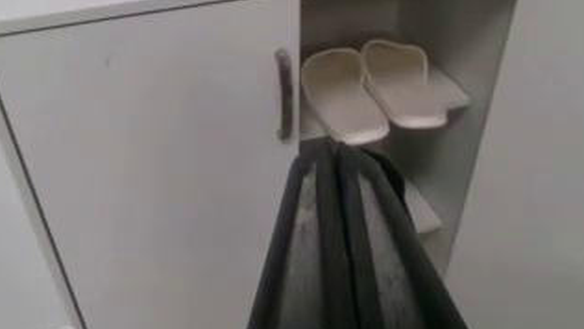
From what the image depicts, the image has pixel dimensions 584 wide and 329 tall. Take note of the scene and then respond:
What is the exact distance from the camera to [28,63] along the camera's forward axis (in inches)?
17.64

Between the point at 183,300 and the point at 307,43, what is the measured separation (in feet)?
1.316

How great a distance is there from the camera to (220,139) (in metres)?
0.557

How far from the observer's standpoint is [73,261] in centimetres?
57.4

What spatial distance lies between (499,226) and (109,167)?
49.0 centimetres

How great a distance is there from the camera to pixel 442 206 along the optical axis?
861 millimetres

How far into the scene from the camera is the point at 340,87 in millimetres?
729

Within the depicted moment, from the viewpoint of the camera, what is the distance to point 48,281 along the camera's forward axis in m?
0.965

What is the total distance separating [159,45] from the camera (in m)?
0.481

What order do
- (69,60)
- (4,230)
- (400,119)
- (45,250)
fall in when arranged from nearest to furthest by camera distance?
1. (69,60)
2. (45,250)
3. (400,119)
4. (4,230)

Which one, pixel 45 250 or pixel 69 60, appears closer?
pixel 69 60

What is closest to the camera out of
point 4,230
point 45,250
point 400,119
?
point 45,250

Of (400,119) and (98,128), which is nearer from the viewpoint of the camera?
(98,128)

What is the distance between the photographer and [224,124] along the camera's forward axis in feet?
1.799

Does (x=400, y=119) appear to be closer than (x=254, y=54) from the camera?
No

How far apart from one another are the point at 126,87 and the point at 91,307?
257 mm

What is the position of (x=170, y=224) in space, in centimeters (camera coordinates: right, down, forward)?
(-12.0, 6.0, 59.7)

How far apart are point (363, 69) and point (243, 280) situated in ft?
0.952

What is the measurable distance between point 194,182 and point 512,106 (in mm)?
353

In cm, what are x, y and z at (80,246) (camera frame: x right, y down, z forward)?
(-20.0, 7.8, 56.7)

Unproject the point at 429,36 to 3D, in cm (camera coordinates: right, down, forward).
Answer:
(18.2, -16.9, 81.4)

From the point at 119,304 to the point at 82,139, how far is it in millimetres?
215

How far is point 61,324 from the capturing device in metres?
1.030
